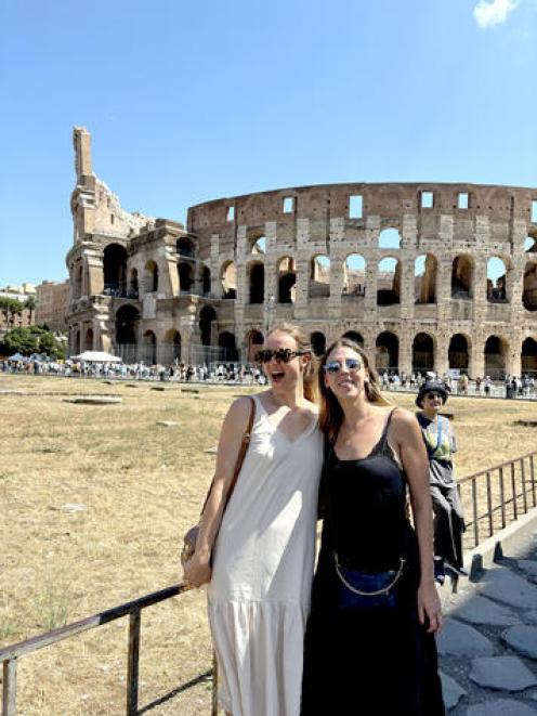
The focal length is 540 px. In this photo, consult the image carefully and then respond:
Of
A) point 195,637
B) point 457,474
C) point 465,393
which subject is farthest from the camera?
point 465,393

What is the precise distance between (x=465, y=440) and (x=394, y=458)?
10.8m

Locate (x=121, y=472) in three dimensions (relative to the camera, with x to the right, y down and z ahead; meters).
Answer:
(-2.24, 1.75, 8.22)

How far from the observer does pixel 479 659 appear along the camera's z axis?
10.6ft

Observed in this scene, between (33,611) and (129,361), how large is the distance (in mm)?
37442

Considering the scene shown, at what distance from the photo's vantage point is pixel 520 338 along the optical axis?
1380 inches

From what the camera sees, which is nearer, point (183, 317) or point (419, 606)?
point (419, 606)

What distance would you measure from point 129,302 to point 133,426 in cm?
2958

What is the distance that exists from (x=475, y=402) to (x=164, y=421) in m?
14.3

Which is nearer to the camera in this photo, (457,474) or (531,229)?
(457,474)

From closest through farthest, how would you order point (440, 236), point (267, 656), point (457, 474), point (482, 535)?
1. point (267, 656)
2. point (482, 535)
3. point (457, 474)
4. point (440, 236)

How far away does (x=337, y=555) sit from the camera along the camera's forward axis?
2.02m

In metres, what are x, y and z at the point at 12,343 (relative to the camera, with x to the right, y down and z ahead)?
(-30.83, -1.69, 64.94)

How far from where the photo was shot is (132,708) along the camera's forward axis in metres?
2.09

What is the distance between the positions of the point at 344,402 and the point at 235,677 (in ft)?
3.56

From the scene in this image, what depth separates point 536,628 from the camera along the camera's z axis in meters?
3.56

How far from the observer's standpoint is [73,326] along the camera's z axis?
4491 cm

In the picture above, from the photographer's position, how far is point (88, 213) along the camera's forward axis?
45.2 meters

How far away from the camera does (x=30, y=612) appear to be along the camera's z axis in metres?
3.85

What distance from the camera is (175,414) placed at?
51.2 ft

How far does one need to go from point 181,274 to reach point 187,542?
41817 mm

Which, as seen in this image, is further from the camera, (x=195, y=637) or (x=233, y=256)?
(x=233, y=256)

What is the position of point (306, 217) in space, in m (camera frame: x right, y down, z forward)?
(2.62, -9.59, 36.75)
